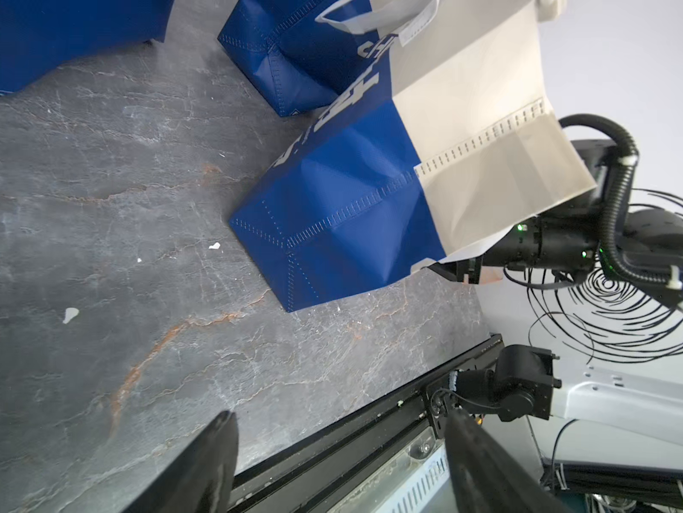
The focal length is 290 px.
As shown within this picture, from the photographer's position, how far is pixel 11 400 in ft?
0.542

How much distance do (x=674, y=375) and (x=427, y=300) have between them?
1.541 feet

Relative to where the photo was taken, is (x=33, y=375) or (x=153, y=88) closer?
(x=33, y=375)

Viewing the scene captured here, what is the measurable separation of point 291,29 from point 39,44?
0.241 meters

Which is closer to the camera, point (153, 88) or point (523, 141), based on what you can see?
point (523, 141)

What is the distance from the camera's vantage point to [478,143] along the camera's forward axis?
18.1cm

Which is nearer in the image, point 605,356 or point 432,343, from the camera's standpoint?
point 432,343

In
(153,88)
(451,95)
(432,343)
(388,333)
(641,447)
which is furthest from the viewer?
(641,447)

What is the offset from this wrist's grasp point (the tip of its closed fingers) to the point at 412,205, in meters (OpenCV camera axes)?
(0.051, -0.085, 0.112)

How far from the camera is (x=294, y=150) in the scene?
254 mm

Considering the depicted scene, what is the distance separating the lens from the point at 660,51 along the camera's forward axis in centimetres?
55.3

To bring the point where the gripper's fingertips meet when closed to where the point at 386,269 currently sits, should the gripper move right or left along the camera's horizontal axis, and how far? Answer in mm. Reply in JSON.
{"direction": "right", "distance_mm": 37}

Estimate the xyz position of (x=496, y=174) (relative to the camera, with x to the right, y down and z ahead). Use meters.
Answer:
(0.097, -0.048, 0.181)

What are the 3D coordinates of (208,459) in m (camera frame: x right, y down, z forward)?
(-0.034, 0.049, 0.073)

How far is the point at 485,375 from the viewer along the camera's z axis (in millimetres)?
447

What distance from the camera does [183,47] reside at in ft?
1.086

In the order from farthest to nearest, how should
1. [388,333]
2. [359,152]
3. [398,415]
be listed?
[388,333] > [398,415] > [359,152]

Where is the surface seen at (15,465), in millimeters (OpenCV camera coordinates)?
(-184, 110, 159)

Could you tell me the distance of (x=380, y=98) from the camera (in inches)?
7.31

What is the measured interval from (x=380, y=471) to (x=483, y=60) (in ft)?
1.239

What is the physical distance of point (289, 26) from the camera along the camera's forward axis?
0.338 metres

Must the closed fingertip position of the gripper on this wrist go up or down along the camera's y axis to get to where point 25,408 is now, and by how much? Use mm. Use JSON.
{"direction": "down", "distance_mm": 33}

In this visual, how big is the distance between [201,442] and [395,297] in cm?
41.3

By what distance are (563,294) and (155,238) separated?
776 mm

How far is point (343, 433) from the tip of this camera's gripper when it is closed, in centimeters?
25.8

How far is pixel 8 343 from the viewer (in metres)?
0.171

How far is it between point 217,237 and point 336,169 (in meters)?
0.147
